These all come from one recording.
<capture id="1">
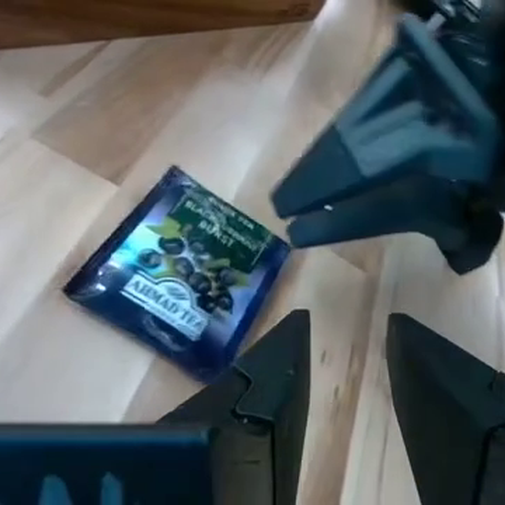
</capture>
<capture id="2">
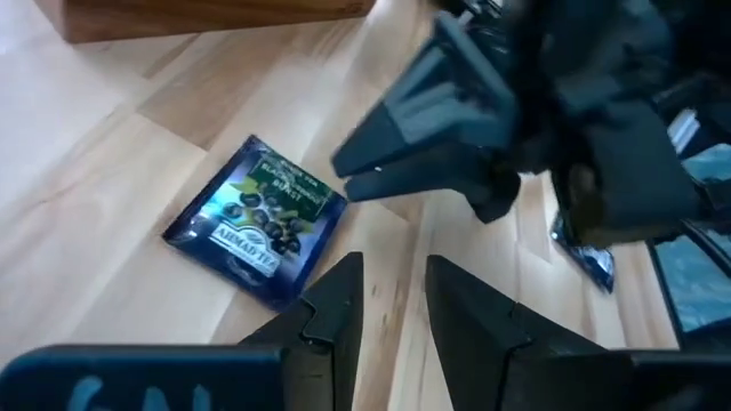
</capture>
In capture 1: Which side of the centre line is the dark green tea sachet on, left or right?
Left
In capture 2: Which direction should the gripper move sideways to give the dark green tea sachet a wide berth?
Right
